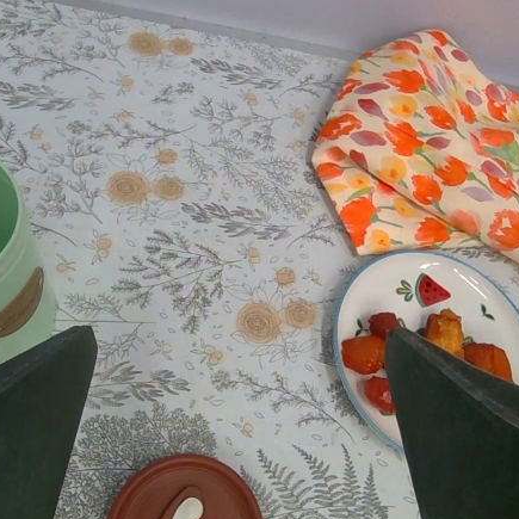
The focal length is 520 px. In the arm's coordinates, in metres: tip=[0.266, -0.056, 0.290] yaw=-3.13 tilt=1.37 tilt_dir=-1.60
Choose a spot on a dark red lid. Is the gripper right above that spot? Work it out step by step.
Dark red lid: pixel (180, 477)
Where the gripper would land: (175, 462)
Error right in the image: about 0.005 m
Error up in the image: about -0.010 m
Image right, in the arm's axes = (cos(yaw), sin(yaw)) = (cos(-3.13), sin(-3.13)) = (-1.000, -0.012)
Image up, in the arm's axes = (-sin(yaw), cos(yaw)) = (0.012, -1.000)
Move = error right * image right + error up * image up = 0.005 * (-1.000, -0.012) + (-0.010) * (0.012, -1.000) = (-0.005, 0.010) m
Goal = tip + move = (0.266, -0.056) + (-0.005, 0.010) = (0.261, -0.046) m
Distance to move = sqrt((-0.005)^2 + 0.010^2) = 0.011 m
Lined up (within 0.02 m)? 0.011 < 0.02, so yes
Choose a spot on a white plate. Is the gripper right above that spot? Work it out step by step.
White plate: pixel (377, 295)
Where the gripper would land: (175, 462)
Error right in the image: about 0.183 m
Error up in the image: about 0.157 m
Image right, in the arm's axes = (cos(yaw), sin(yaw)) = (cos(-3.13), sin(-3.13)) = (-1.000, -0.012)
Image up, in the arm's axes = (-sin(yaw), cos(yaw)) = (0.012, -1.000)
Move = error right * image right + error up * image up = 0.183 * (-1.000, -0.012) + 0.157 * (0.012, -1.000) = (-0.181, -0.159) m
Goal = tip + move = (0.266, -0.056) + (-0.181, -0.159) = (0.085, -0.215) m
Distance to move = sqrt((-0.181)^2 + (-0.159)^2) = 0.241 m
Lined up (within 0.02 m)? 0.241 >= 0.02, so no
